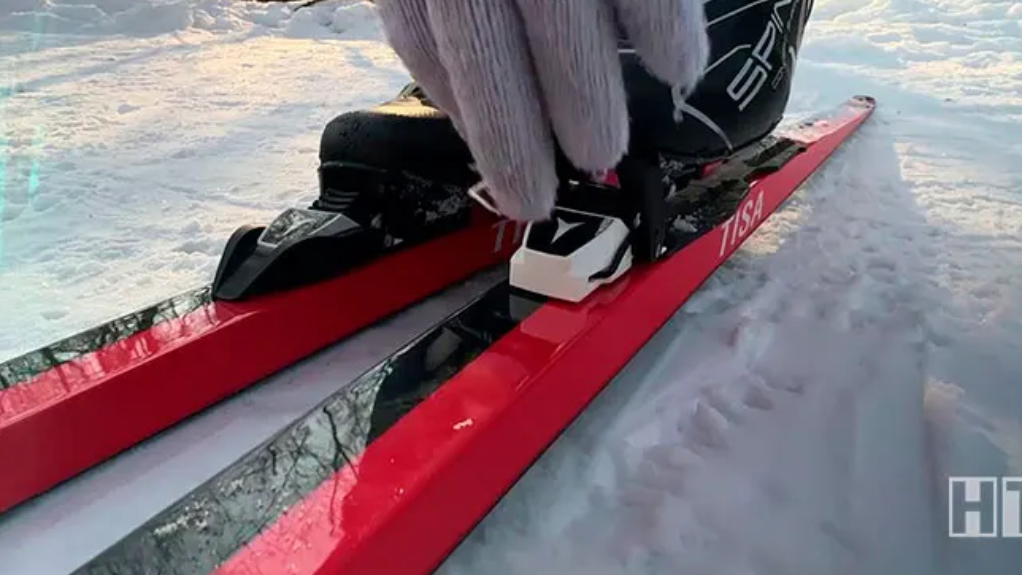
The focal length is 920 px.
Q1. Give your best guess for how wide the silver ski base is.
A1. Best guess: 3.5cm.

